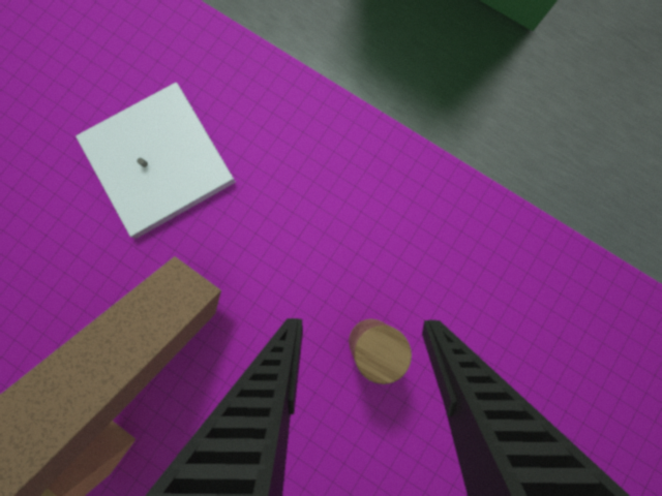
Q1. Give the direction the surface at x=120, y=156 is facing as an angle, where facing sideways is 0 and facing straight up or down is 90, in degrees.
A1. ~90 deg

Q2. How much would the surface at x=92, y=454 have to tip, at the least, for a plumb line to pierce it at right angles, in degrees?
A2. ~90 deg

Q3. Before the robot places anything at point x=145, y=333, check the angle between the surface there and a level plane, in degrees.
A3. ~36 deg

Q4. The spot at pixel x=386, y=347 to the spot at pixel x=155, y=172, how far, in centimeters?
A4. ~26cm

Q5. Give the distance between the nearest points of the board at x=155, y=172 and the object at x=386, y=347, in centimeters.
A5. ~18cm

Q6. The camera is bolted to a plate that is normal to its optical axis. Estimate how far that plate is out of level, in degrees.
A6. ~7 deg

